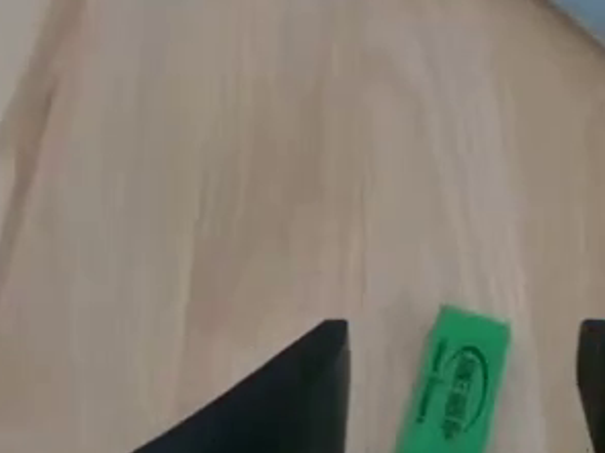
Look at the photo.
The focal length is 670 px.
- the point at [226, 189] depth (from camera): 197 millimeters.
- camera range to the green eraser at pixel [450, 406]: 159 millimeters.
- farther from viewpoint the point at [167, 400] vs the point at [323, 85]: The point at [323, 85].
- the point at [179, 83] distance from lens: 216 millimeters.
